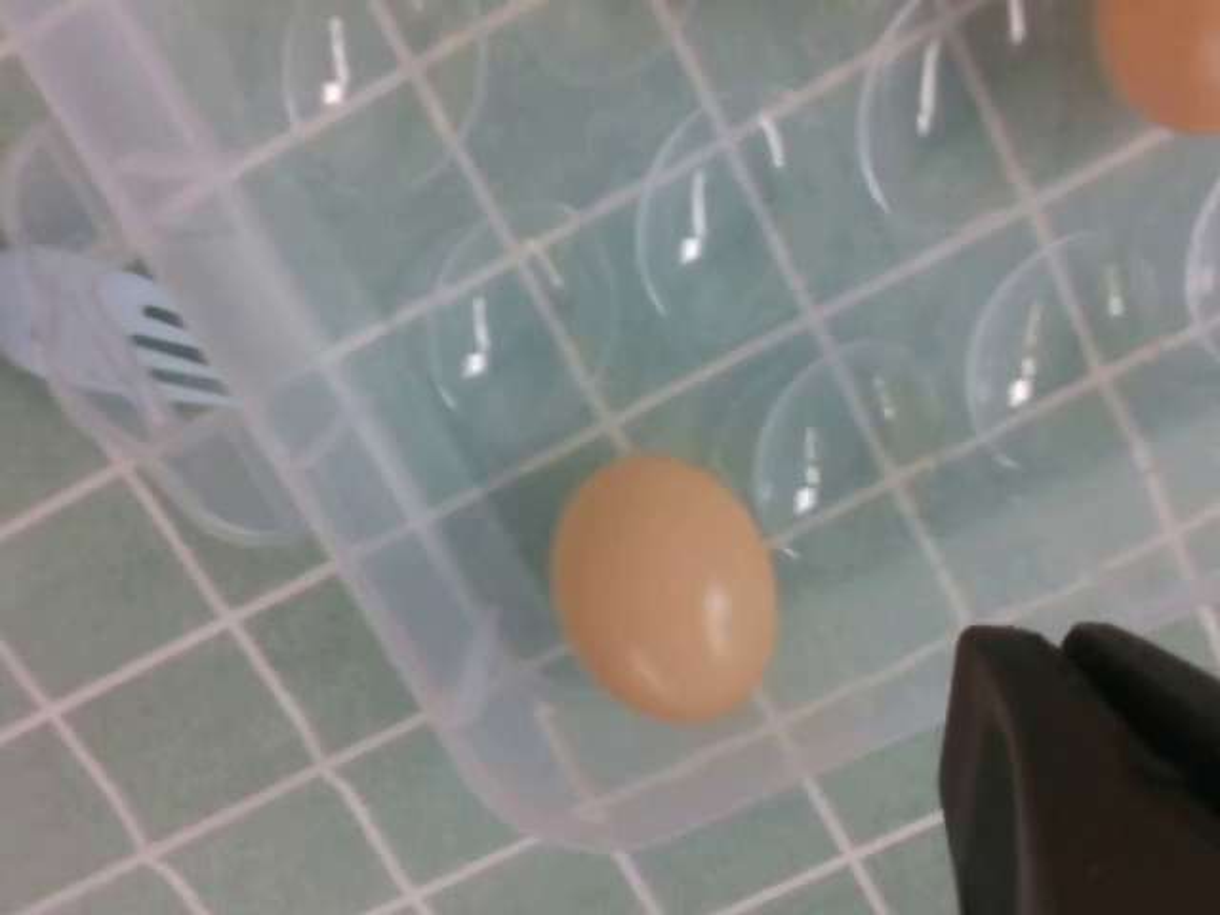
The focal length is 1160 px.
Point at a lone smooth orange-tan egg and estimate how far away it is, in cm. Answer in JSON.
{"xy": [666, 586], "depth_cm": 20.6}
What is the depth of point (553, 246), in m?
0.232
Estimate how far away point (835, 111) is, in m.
0.226
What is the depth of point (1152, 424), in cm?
24.0
